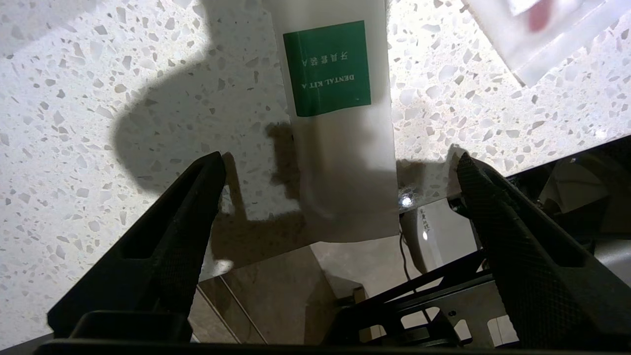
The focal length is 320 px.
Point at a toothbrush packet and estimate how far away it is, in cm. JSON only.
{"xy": [340, 123], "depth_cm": 11.9}
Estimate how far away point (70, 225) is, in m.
0.150
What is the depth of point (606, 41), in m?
0.114
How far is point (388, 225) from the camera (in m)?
0.139
